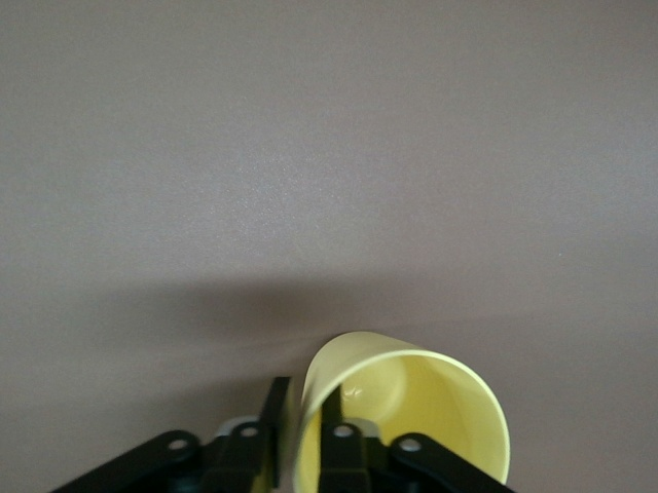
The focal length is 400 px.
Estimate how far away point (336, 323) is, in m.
0.218
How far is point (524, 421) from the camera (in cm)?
23.6
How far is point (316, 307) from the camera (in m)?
0.215
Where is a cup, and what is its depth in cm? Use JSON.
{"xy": [401, 385], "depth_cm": 22.0}
